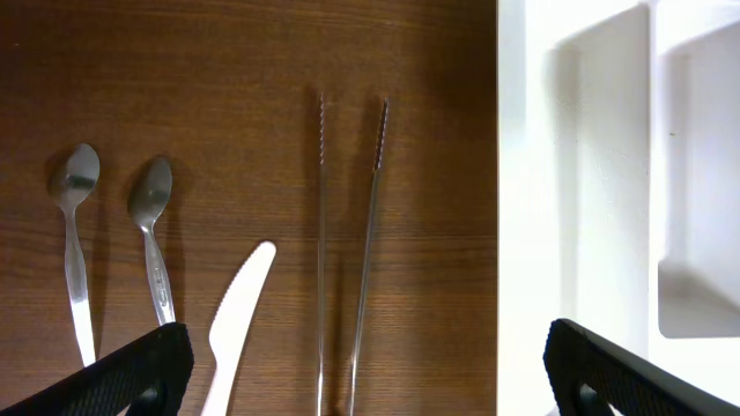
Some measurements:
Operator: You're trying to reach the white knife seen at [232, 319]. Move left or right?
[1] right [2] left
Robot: 2
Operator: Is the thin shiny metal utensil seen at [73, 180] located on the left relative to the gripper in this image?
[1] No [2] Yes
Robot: 2
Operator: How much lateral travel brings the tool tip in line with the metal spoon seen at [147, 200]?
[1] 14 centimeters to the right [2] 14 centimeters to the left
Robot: 2
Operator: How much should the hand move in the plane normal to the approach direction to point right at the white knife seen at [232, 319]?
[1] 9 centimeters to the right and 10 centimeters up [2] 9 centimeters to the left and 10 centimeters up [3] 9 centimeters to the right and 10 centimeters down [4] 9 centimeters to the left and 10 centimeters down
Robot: 4
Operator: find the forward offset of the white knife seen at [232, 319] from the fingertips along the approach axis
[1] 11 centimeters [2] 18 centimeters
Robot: 1
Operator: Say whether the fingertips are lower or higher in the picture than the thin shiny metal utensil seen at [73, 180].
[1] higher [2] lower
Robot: 2
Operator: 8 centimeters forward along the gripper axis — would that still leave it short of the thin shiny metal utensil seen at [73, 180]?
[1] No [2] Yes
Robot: 2
